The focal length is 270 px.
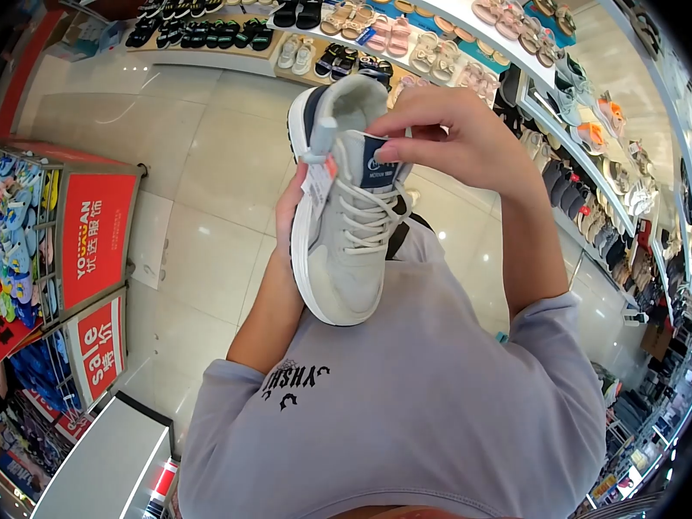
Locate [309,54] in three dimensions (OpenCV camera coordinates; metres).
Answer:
(-0.155, -0.991, 0.986)

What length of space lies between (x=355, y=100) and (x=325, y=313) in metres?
0.236

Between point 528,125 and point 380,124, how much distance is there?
1442 millimetres

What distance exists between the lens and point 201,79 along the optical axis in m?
1.163

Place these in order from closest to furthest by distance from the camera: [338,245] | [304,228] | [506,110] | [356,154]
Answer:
[356,154]
[338,245]
[304,228]
[506,110]

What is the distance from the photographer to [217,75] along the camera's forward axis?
1.132 m

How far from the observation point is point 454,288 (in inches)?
14.13

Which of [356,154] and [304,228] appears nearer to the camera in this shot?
[356,154]

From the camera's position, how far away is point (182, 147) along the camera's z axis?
1239mm

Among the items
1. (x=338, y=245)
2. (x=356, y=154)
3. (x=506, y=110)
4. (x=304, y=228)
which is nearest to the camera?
(x=356, y=154)

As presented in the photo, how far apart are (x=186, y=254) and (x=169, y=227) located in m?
0.199

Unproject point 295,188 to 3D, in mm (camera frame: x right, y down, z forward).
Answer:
(-51, -73, 263)

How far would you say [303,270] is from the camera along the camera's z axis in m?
0.264

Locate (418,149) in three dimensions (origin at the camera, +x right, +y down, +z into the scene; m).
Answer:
(0.052, -0.078, 0.173)

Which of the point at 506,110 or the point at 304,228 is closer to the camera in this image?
the point at 304,228

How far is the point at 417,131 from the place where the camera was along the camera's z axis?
20.7cm

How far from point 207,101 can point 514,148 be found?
5.344 ft

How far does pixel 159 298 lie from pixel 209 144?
3.341 feet

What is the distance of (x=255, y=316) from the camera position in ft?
1.074

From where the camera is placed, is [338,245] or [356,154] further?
[338,245]

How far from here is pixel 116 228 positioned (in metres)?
1.034

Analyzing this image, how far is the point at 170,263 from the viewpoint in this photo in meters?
1.368

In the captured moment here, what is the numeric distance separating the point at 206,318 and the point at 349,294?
5.779 feet
